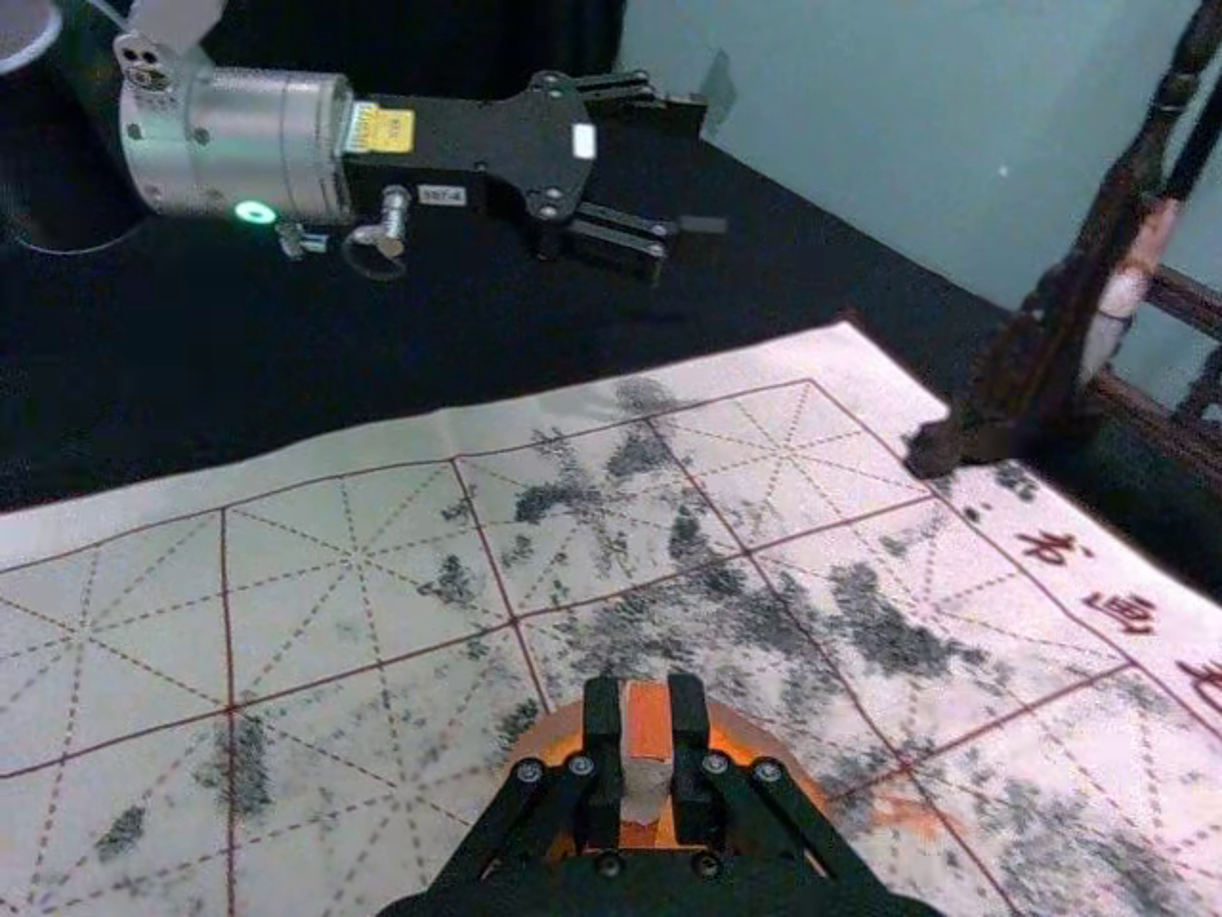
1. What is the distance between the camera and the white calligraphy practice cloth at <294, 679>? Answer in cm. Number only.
25.9
